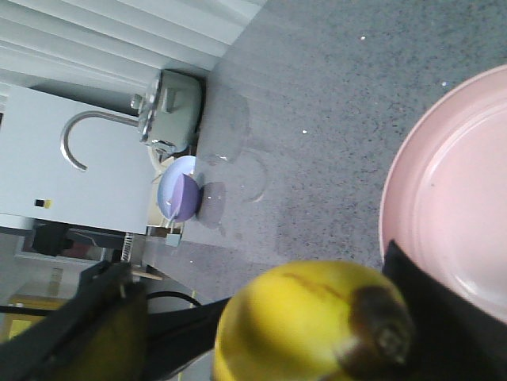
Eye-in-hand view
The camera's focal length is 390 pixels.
For alignment with the banana, what lateral step should the arm take?
right 10 mm
Distance of the banana from the lens?
A: 10 mm
B: 21 mm
C: 82 mm
D: 41 mm
C
